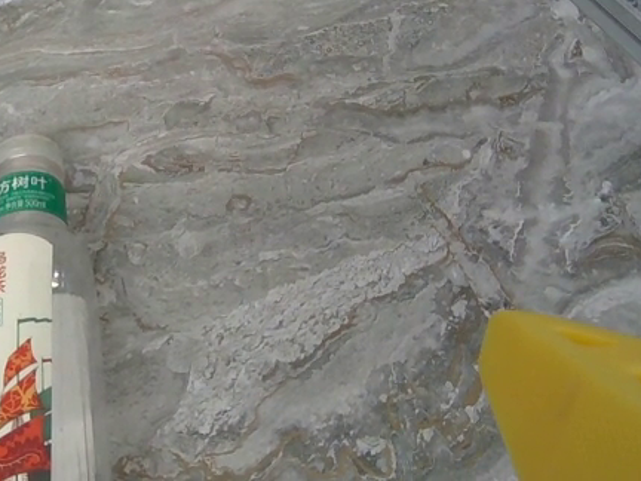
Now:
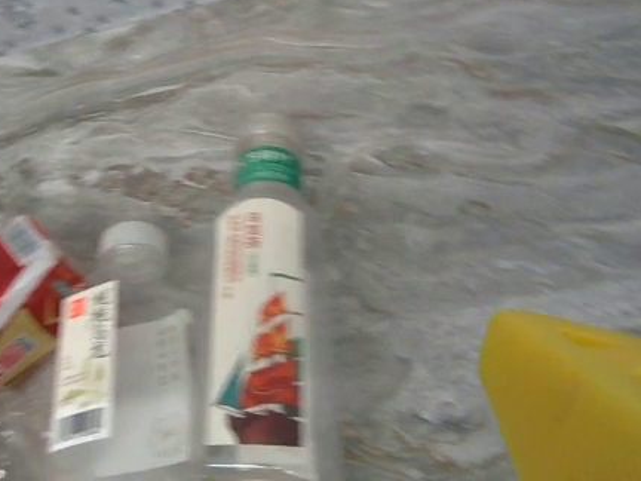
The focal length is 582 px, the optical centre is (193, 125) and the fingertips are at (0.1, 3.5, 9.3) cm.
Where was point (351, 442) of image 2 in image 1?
[132, 477]
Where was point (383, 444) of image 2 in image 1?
[163, 471]
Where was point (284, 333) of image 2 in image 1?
[31, 386]
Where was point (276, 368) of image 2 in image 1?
[22, 431]
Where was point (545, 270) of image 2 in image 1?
[303, 255]
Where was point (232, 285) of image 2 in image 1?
out of view
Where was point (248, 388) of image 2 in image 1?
out of view
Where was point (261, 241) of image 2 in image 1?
[6, 284]
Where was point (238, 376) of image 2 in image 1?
out of view
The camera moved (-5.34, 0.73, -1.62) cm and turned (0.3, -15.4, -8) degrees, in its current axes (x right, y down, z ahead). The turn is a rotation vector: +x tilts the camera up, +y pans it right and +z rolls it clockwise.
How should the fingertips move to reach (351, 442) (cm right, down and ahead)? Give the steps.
Same point in image 1: (132, 477)
Lens distortion: small
Without the rotation = (132, 477) rotated by (-0.3, 15.4, 8) degrees = (240, 479)
Parallax in x = 240 − 351 = -111 px
Pixels from centre = 240 − 193 = 47 px
Depth = (focal length × move right − pixels from centre × move ahead) ÷ parallax = (582 × (-5.34) − 47 × (-1.62)) ÷ (-111) = (-3107.88 − (-76.14)) ÷ (-111) = -3031.74 ÷ (-111) = 27.3 cm
Right of the camera ≈ 7.5 cm
Down from the camera ≈ 15.1 cm
Offset = (right, down, depth) − fingertips = (7.5, 15.1, 27.3) − (0.1, 3.5, 9.3) = (7.4, 11.6, 18.0) cm
Between the fingers? no
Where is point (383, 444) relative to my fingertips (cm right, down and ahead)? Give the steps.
Same point in image 1: (163, 471)
Lens distortion: small
Without the rotation = (163, 471) rotated by (-0.3, 15.4, 8) degrees = (272, 482)
Parallax in x = 272 − 383 = -111 px
Pixels from centre = 272 − 193 = 79 px
Depth = (focal length × move right − pixels from centre × move ahead) ÷ parallax = (582 × (-5.34) − 79 × (-1.62)) ÷ (-111) = (-3107.88 − (-127.98)) ÷ (-111) = -2979.9 ÷ (-111) = 26.8 cm
Right of the camera ≈ 8.9 cm
Down from the camera ≈ 14.9 cm
Offset = (right, down, depth) − fingertips = (8.9, 14.9, 26.8) − (0.1, 3.5, 9.3) = (8.8, 11.4, 17.5) cm
Between the fingers? no
